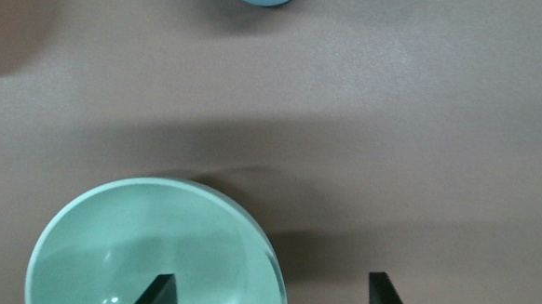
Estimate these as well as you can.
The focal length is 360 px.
the green bowl located at (138, 270) horizontal side vs hand	left
range to the green bowl located at (138, 270)	9 inches
